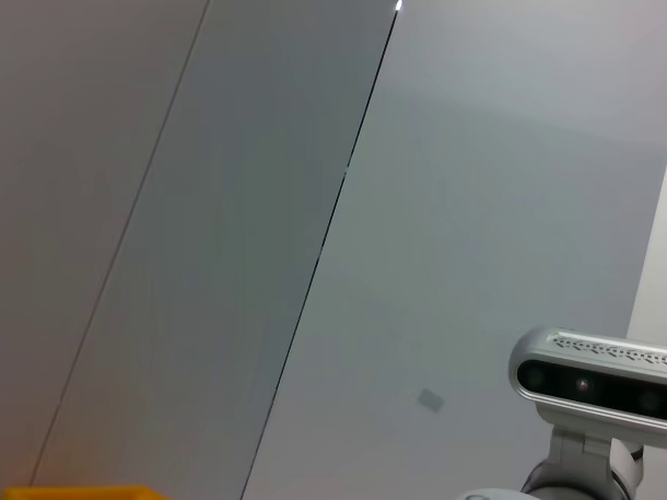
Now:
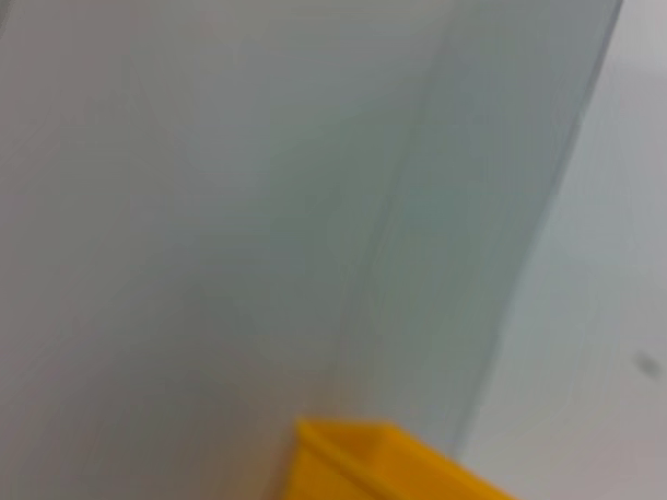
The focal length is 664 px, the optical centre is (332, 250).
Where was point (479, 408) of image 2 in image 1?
[254, 457]
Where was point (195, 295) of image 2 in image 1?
out of view
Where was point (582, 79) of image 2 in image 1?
[359, 101]
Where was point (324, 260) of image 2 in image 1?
[44, 253]
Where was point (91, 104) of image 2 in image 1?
out of view
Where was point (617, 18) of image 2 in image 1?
[391, 47]
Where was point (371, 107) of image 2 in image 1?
[114, 61]
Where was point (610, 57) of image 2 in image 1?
[385, 84]
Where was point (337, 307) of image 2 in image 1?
[64, 320]
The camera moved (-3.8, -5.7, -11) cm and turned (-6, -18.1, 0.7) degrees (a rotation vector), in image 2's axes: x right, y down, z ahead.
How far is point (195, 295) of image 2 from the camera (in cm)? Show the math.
Match in image 1: out of view, so can't triangulate
Depth by eye: about 50.2 cm
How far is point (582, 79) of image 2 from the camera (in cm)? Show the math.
Match in image 1: (359, 101)
Lens distortion: small
Without the rotation = (359, 101) rotated by (6, 18.1, -0.7) degrees = (581, 11)
Parallax in y = 11 - 79 = -68 px
Pixels from centre = 11 - 250 = -239 px
Depth = (focal length * move down - pixels from centre * move ahead) / parallax = (664 * (-5.7) - (-239) * (-11)) / (-68) = (-3784.8 - 2629) / (-68) = -6413.8 / (-68) = 94.3 cm
